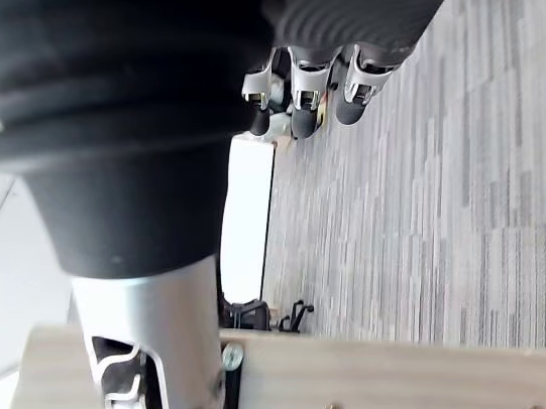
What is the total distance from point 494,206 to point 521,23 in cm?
53.4

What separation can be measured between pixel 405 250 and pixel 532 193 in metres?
0.498

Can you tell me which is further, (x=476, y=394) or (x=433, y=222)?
(x=433, y=222)

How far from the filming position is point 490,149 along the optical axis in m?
0.959

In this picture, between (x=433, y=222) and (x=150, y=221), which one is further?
(x=433, y=222)

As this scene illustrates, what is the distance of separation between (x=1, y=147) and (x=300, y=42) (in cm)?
7.7

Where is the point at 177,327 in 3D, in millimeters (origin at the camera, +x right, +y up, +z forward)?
(-21, -27, 65)

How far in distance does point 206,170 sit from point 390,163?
148.9 cm

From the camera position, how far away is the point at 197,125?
5.5cm

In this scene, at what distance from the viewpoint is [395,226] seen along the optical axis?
1328 mm

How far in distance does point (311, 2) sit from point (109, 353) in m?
0.093

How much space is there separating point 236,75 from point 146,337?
0.190 feet

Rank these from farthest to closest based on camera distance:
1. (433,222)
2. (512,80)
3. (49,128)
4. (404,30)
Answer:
(433,222) > (512,80) > (404,30) > (49,128)

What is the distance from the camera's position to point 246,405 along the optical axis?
98 millimetres

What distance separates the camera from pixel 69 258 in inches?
2.44

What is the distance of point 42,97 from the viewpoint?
5.0cm

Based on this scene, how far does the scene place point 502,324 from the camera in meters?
0.839

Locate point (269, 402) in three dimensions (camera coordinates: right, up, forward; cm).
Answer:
(-0.1, -6.6, 10.1)

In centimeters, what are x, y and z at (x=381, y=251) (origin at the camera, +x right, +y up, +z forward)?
(48.4, -21.0, 138.6)

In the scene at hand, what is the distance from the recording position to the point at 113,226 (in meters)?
0.058

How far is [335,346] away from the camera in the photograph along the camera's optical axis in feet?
0.379

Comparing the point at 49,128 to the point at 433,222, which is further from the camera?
the point at 433,222

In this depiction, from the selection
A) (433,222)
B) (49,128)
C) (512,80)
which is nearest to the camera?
(49,128)
